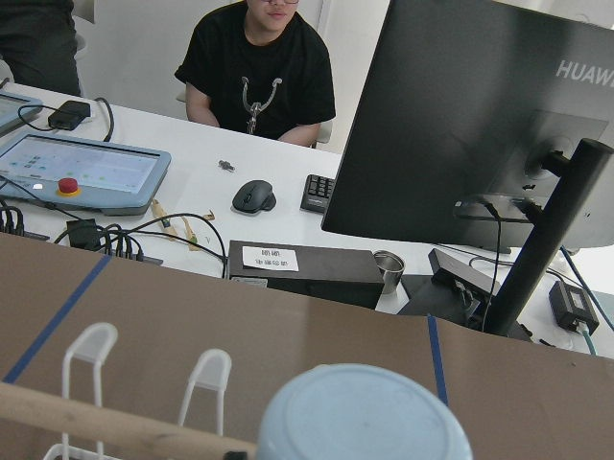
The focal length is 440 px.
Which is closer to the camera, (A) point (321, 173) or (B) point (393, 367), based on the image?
(B) point (393, 367)

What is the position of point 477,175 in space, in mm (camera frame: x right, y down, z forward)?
(220, -69, 577)

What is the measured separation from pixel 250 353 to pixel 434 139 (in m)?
0.325

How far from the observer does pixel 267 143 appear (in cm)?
113.6

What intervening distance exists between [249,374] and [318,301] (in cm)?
13.7

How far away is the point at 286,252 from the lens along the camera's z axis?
2.190 ft

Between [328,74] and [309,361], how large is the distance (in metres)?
1.258

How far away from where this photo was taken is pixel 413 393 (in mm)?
152

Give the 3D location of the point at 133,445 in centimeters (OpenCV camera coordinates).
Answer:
(-7.5, 9.3, 19.0)

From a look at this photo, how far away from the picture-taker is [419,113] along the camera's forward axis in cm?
50.9

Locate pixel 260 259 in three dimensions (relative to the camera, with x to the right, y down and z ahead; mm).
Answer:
(-69, 45, 642)

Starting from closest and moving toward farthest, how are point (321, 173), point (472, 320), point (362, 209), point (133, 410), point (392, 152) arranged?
1. point (133, 410)
2. point (392, 152)
3. point (362, 209)
4. point (472, 320)
5. point (321, 173)

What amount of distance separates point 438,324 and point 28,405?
0.446 meters

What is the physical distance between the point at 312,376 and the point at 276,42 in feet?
4.649

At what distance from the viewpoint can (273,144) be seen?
113.8cm

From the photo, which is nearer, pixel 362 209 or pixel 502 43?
pixel 502 43

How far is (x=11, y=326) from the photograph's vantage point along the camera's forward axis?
424mm

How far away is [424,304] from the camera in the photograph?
67.3 centimetres

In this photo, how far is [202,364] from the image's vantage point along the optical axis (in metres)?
0.242

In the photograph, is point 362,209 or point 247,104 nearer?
point 362,209

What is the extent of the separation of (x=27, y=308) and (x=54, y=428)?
0.308 m

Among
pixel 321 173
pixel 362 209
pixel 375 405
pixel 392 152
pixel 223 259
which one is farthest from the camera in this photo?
pixel 321 173

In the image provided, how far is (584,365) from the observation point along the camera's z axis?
53.7 centimetres
